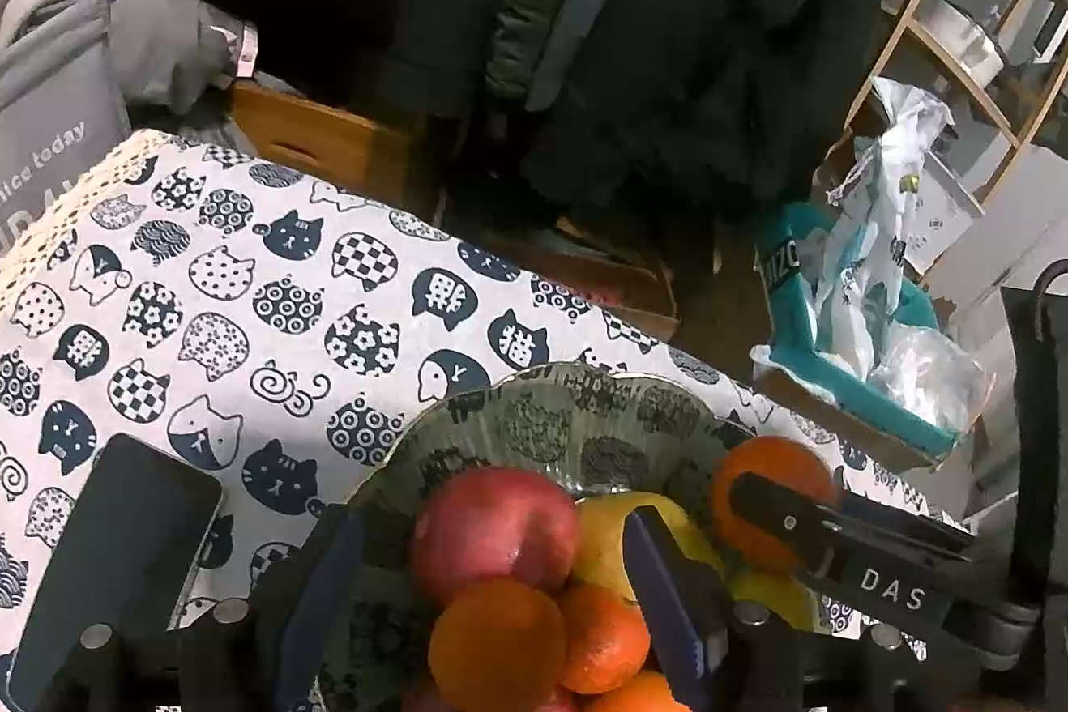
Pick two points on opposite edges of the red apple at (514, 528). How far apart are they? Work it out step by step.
Physical span ≈ 6.6 cm
Endpoints: (411, 543), (578, 520)
Span in pixels = √((578 − 411)² + (543 − 520)²) = 169 px
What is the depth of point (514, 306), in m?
0.289
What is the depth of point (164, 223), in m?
0.260
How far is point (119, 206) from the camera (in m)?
0.255
